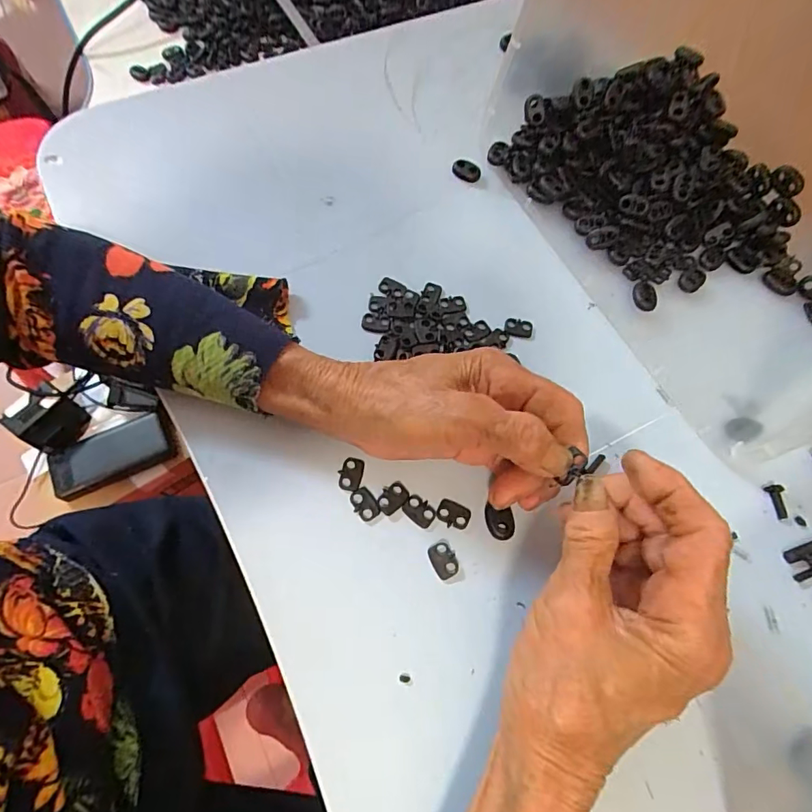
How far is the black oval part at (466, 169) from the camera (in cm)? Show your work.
Edges: (451, 171), (480, 171)
True size ~ 2.2 cm
Apparent size = 480 - 451 = 29 px
Focal length ~ 480 px
Depth = focal length * true size / apparent size = 480 * 2.2 / 29 = 36.4 cm
